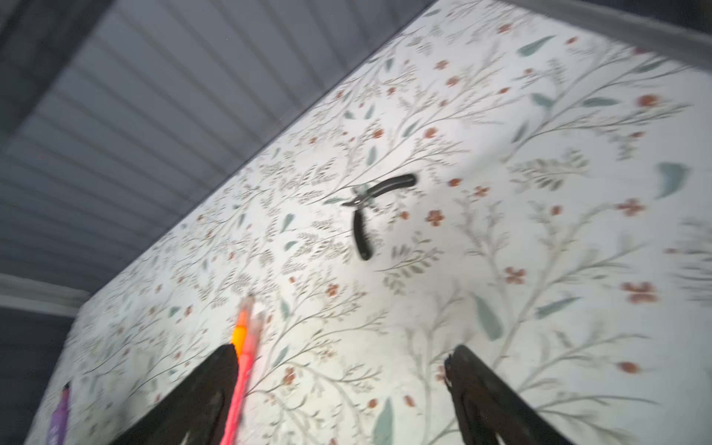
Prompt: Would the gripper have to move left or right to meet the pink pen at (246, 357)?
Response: left

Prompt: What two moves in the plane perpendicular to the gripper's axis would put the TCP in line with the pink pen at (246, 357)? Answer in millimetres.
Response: left: 107 millimetres, then down: 170 millimetres

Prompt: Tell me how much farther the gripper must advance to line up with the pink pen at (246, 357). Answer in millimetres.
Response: 123 millimetres

